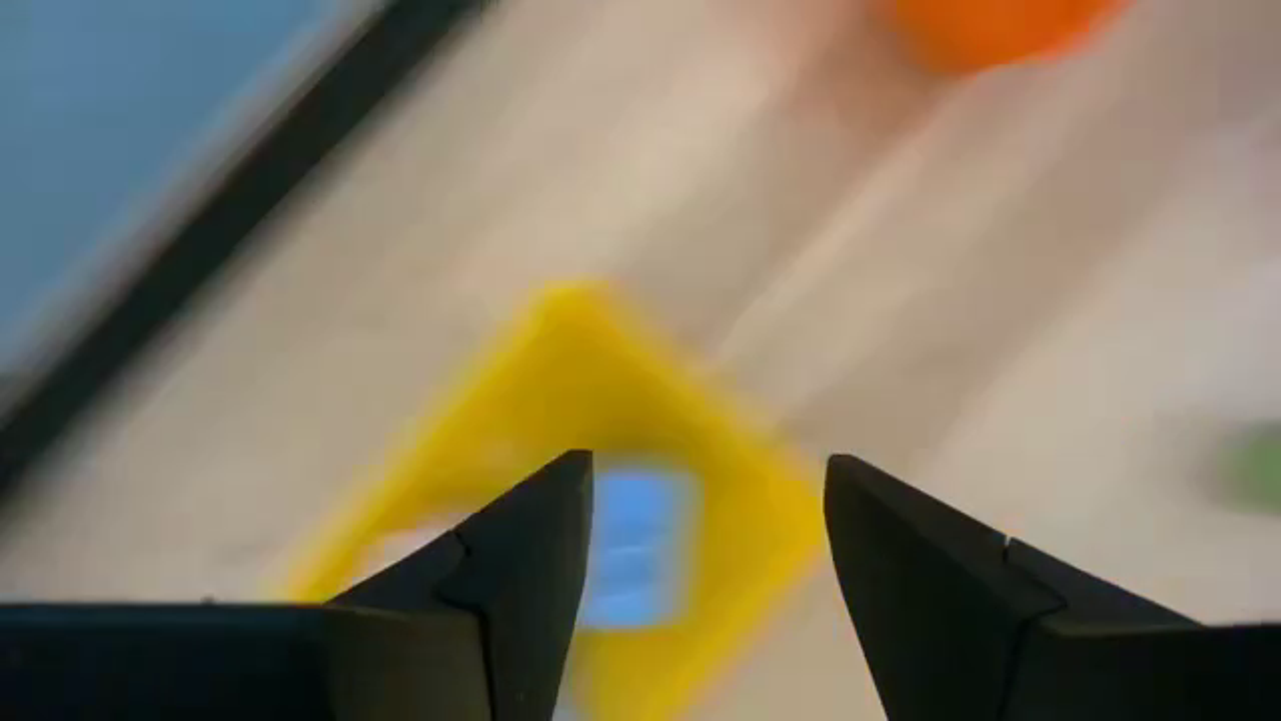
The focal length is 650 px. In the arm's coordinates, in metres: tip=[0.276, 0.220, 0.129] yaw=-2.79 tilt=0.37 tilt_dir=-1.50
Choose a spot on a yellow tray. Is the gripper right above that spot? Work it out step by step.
Yellow tray: pixel (581, 387)
Spot straight below the gripper: (637, 419)
Offset right in the picture: about -0.021 m
Offset up in the picture: about 0.012 m
Picture right, in the arm's axes = (cos(yaw), sin(yaw)) = (cos(-2.79), sin(-2.79)) = (-0.939, -0.344)
Picture up, in the arm's axes = (-sin(yaw), cos(yaw)) = (0.344, -0.939)
Move = offset right * picture right + offset up * picture up = -0.021 * (-0.939, -0.344) + 0.012 * (0.344, -0.939) = (0.024, -0.004) m
Target = tip + move = (0.276, 0.220) + (0.024, -0.004) = (0.300, 0.216) m
Length of the move = sqrt(0.024^2 + (-0.004)^2) = 0.024 m
Lined up (within 0.02 m)? 0.024 >= 0.02, so no
